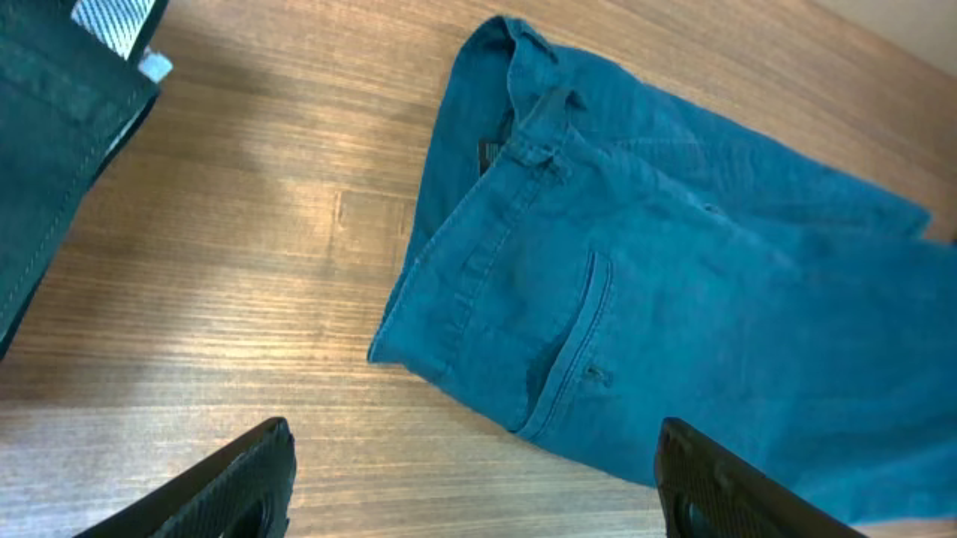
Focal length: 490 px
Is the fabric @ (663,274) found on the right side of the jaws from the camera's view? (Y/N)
Y
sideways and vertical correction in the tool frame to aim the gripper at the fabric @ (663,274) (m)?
right 0.129 m; down 0.080 m
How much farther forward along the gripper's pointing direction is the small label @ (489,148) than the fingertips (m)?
0.228 m
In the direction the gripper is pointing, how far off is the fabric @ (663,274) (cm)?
23.3 cm
